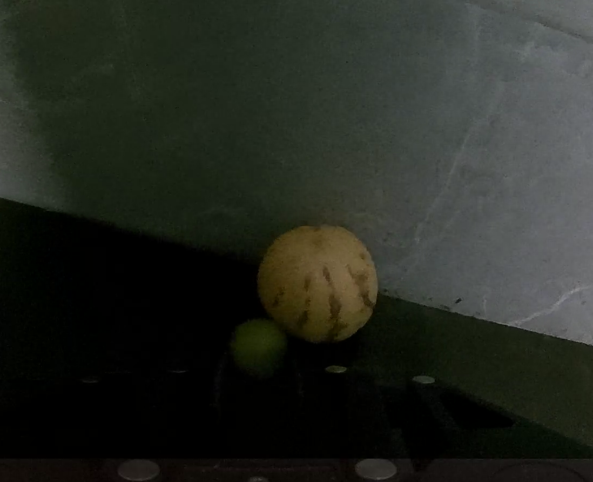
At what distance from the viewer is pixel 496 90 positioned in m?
0.12

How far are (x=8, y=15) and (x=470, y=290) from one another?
0.28m

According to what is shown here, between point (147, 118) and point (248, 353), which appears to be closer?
point (248, 353)

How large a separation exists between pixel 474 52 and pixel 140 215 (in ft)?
0.63

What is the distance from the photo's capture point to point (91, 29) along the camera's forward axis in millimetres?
147

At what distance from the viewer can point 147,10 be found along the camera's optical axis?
13.6 cm

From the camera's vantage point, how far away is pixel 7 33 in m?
0.15

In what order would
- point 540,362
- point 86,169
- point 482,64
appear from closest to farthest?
point 482,64 < point 540,362 < point 86,169

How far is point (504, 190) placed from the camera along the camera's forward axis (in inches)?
5.84

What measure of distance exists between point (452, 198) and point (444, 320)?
0.214ft

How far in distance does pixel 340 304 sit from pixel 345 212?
4.7 centimetres

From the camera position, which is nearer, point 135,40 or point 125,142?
point 135,40

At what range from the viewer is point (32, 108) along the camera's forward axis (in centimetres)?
18.9

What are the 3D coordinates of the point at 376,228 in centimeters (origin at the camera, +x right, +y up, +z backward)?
(3.7, 0.6, -18.3)

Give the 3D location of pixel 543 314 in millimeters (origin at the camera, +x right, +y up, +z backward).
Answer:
(134, -37, -186)

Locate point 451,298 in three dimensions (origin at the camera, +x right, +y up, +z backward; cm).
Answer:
(8.1, -2.9, -19.9)

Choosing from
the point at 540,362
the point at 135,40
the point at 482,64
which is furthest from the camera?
the point at 540,362

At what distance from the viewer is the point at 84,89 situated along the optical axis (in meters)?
0.17

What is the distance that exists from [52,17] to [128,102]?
0.06 meters

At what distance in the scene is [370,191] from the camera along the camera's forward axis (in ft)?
0.56

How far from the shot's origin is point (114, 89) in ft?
0.55

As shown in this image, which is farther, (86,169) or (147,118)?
(86,169)
